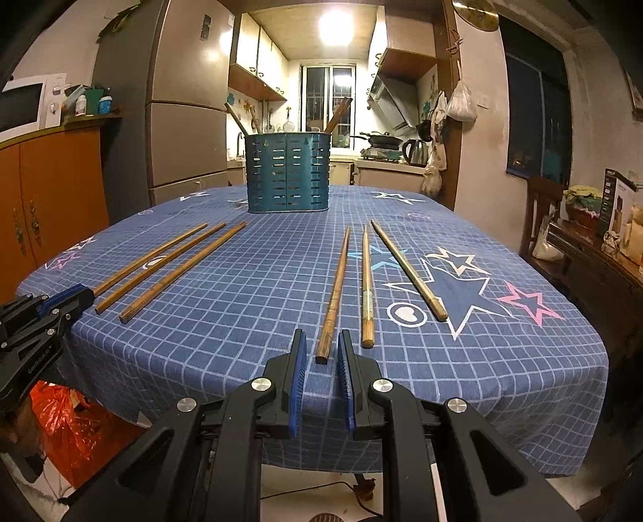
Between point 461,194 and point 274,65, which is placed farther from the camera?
point 274,65

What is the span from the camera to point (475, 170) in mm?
1161

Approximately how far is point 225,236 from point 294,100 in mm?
3533

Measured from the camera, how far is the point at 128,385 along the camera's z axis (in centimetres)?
12.3

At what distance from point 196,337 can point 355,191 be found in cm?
61.2

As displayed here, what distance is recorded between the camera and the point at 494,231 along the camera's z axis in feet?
4.30

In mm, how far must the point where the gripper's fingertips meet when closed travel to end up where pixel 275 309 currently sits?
50

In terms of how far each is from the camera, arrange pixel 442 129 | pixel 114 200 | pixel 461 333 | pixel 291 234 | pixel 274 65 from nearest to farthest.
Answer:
1. pixel 461 333
2. pixel 291 234
3. pixel 114 200
4. pixel 442 129
5. pixel 274 65

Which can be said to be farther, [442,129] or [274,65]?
[274,65]

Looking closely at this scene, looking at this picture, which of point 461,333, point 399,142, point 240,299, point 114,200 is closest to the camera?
point 461,333

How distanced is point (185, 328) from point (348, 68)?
3.95m

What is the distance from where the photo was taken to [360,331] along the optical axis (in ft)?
0.48

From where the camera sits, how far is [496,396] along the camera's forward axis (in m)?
0.09

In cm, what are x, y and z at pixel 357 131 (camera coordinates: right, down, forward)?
(53.0, -201.7, 305.7)

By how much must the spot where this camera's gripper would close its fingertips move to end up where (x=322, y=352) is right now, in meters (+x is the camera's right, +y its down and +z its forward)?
(0.000, 0.005, -0.004)

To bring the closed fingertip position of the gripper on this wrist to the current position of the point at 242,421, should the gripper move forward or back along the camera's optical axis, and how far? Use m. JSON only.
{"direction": "back", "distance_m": 0.071}

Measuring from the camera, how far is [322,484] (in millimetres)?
571

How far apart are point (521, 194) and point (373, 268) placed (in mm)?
1681

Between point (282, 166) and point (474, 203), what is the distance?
1.35 m

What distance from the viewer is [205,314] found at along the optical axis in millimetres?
157

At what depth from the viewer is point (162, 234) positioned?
0.33m

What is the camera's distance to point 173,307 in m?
0.16

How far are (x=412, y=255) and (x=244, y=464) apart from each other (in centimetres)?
25.1

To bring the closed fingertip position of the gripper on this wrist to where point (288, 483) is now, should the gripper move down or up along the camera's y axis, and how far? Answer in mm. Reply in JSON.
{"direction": "down", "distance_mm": 626}

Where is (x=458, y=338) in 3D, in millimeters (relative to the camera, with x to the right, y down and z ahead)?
(87, 41, 136)

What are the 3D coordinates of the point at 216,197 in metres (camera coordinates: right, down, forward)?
(-0.284, -0.208, 0.611)

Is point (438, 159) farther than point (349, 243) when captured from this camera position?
Yes
